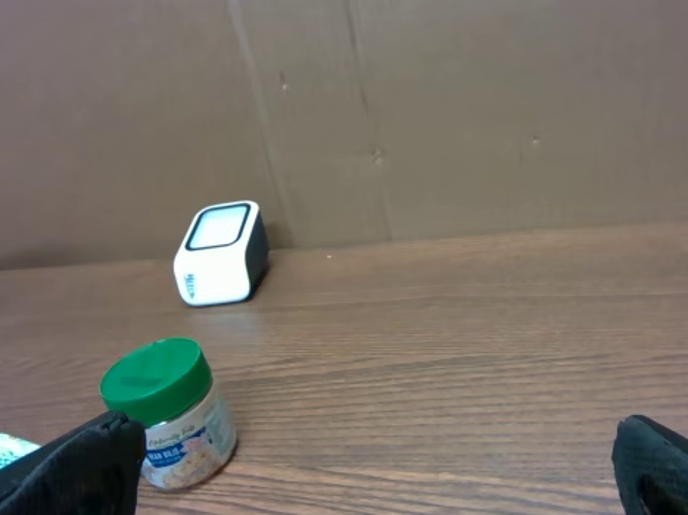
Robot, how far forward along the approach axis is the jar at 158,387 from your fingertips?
~16 cm.
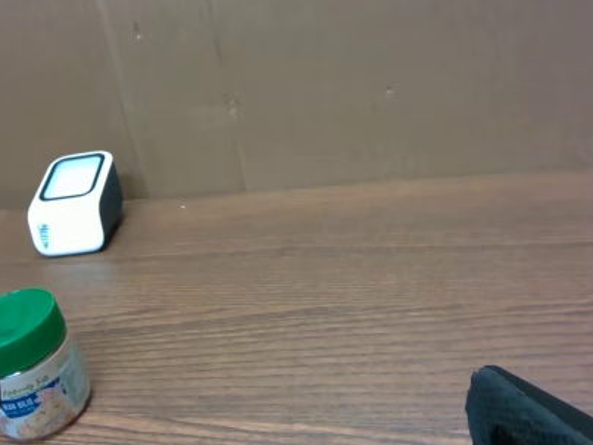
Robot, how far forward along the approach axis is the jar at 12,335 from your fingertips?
~17 cm.
